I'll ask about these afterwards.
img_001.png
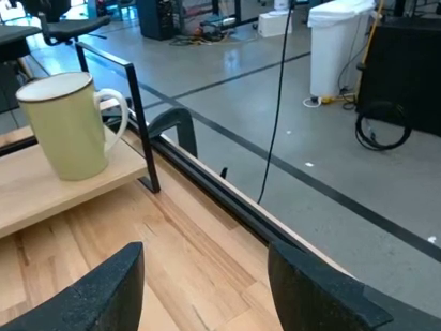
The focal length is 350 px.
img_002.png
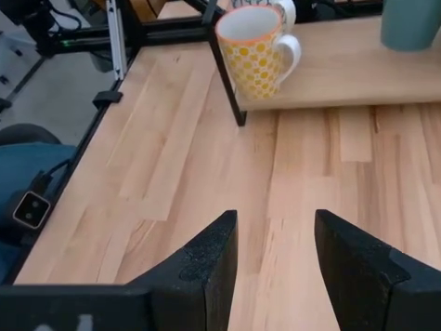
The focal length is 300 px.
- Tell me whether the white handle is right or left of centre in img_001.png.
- left
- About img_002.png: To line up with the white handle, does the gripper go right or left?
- right
